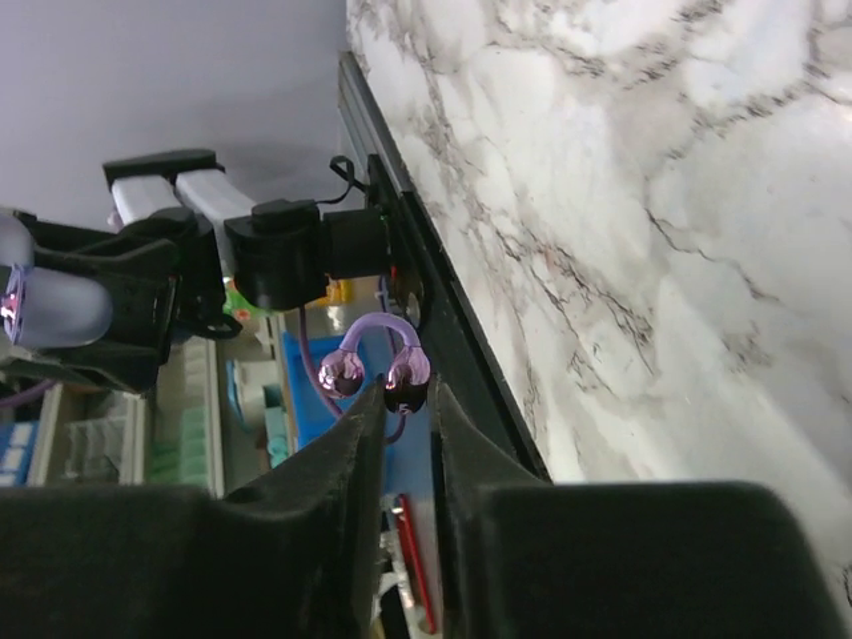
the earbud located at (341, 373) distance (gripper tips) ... 20 mm
